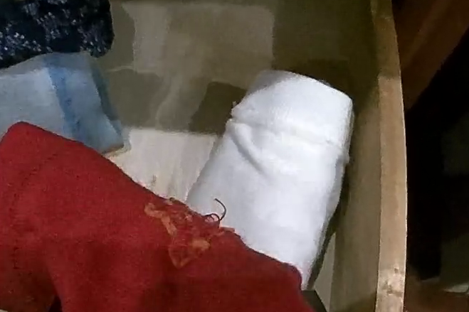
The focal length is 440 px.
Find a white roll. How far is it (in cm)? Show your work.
Position in the image: (281, 158)
Edge pixels: (222, 136), (339, 198)
Apparent span = √((339 - 222)² + (198 - 136)²) = 132 px
Physical span ≈ 5.4 cm
Distance = focal length · physical span / apparent span = 440 · 5.4 / 132 = 18.0 cm
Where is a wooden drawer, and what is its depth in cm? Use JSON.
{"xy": [389, 158], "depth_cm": 14.1}
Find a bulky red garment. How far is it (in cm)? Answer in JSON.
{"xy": [133, 286], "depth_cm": 9.0}
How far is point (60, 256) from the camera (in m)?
0.095
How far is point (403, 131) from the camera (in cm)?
14.3
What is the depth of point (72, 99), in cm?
18.7
